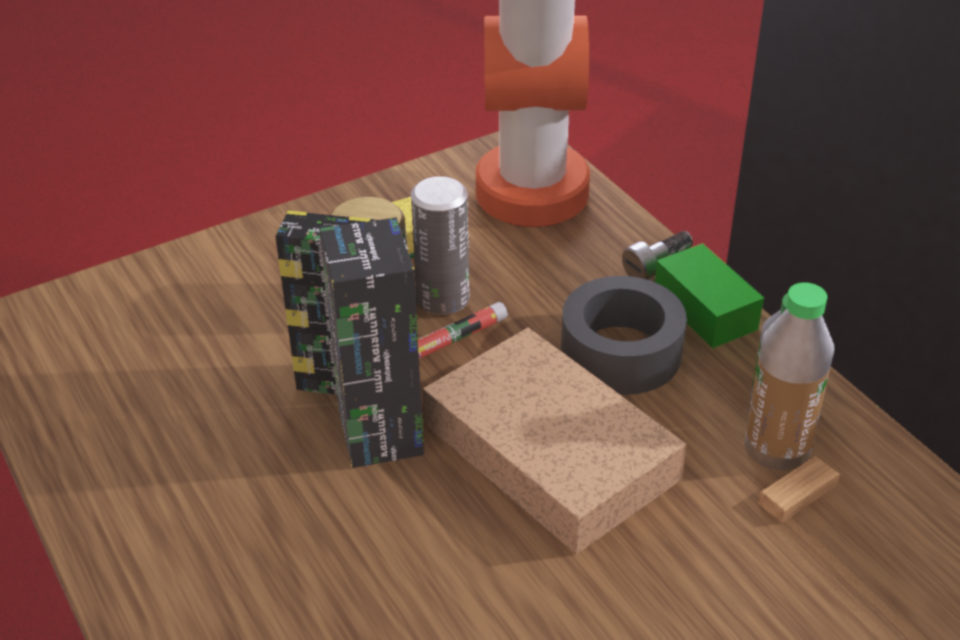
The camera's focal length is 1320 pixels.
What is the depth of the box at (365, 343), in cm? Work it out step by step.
Real size ≈ 7.1 cm
Endpoints: (332, 347), (417, 337)
Size in the image = √((417 - 332)² + (347 - 337)²) = 86 px
Depth = focal length × real size / size in the image = 1320 × 7.1 / 86 = 109.0 cm
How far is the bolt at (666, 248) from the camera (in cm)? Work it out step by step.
Real size ≈ 7.8 cm
Endpoints: (625, 269), (690, 237)
Size in the image = √((690 - 625)² + (269 - 237)²) = 72 px
Depth = focal length × real size / size in the image = 1320 × 7.8 / 72 = 143.0 cm
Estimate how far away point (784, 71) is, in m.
1.694
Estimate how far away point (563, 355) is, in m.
1.189
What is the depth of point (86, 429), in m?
1.186
